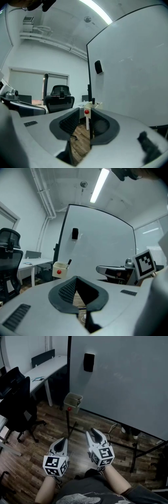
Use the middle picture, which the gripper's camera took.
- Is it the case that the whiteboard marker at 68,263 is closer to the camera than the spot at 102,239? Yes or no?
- yes
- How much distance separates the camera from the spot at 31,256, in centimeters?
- The depth is 106.4 centimetres.
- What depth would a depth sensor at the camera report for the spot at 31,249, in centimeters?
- Its depth is about 118.3 centimetres.
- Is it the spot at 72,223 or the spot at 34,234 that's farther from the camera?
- The spot at 34,234 is the more distant one.
